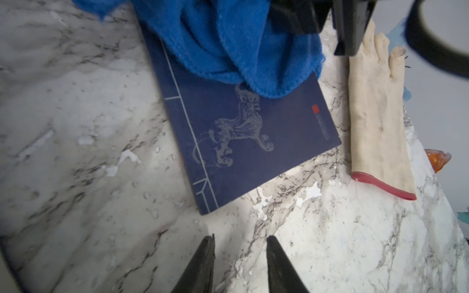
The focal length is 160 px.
In the approach direction, what's the distance between the fingertips and the blue cloth at (220,38) in centimeters? Digits only. 4.5
Give the along-axis distance from the fingertip plane to the navy book. (in centimeters) Digits only. 4.7
Quick one: lateral offset from the jaws to the navy book in centimeters? Digits only. Positive means right. 0.7
For this frame, decide whether the end effector is aligned with the blue cloth at (220,38) to within 4 cm. No.
